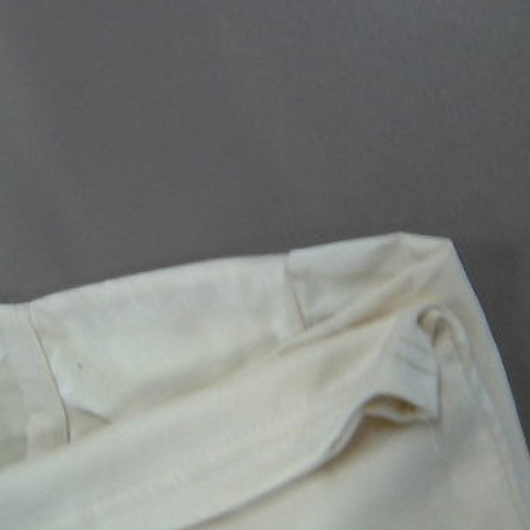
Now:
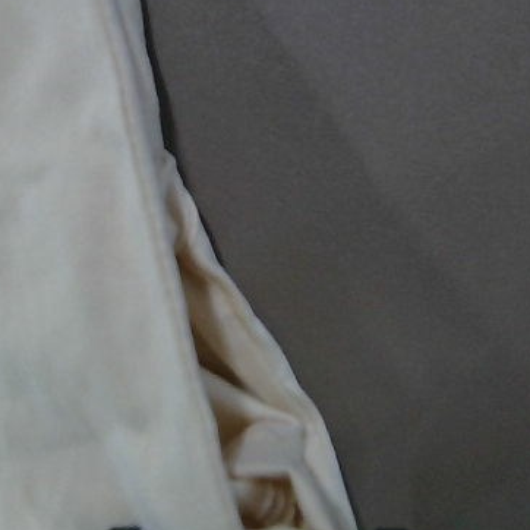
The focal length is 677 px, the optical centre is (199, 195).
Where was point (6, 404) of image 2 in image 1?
out of view
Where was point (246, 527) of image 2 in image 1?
out of view
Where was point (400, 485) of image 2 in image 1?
out of view
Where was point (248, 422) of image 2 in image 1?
out of view
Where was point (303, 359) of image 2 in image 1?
out of view
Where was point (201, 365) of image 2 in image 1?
out of view
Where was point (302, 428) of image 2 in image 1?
out of view
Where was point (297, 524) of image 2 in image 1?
out of view
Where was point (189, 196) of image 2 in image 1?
out of view
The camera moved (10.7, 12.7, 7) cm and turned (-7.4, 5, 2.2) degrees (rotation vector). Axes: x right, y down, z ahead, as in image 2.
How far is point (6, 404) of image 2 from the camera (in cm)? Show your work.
Match in image 1: out of view, so can't triangulate
Estimated depth ≈ 17.3 cm
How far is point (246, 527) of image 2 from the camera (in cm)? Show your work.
Match in image 1: out of view, so can't triangulate
Estimated depth ≈ 15.2 cm
